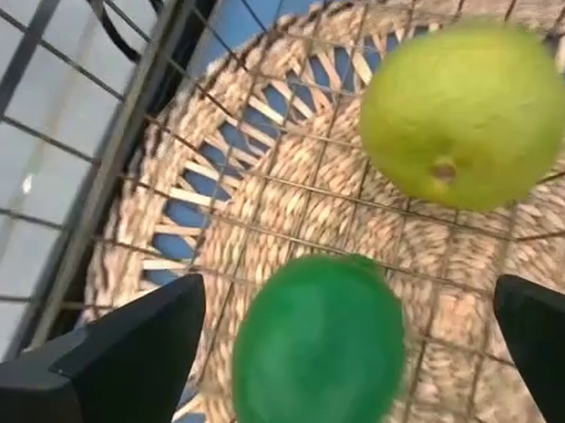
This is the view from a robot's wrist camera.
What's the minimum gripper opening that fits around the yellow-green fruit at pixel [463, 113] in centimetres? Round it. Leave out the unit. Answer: 8
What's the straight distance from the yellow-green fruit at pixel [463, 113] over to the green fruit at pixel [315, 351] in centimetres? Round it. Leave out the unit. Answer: 10
